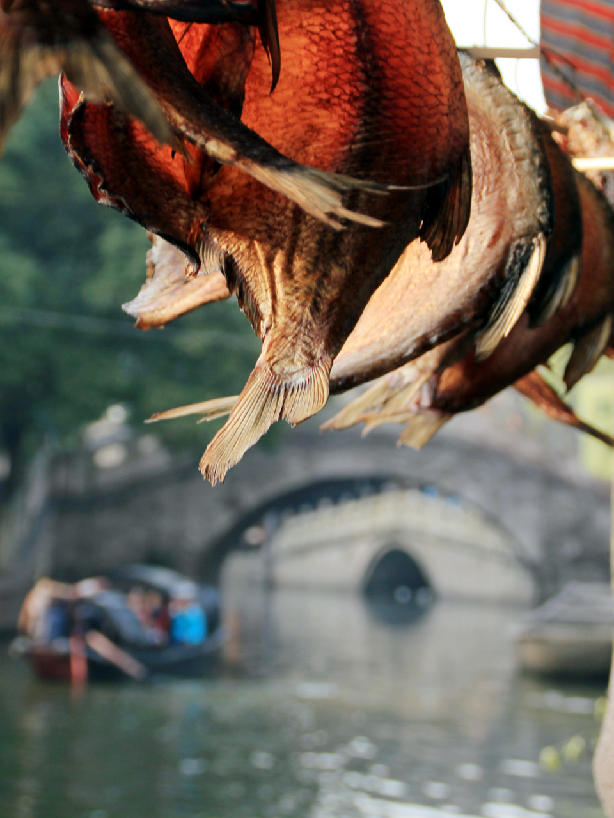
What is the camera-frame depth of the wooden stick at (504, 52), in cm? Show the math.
Opposite edges: (459, 49), (540, 49)
Physical size parallel to the image plane ≈ 17.9 cm
Size in the image = 540 - 459 = 81 px
Focal length ≈ 1170 px
Depth = focal length × physical size / size in the image = 1170 × 17.9 / 81 = 258.6 cm
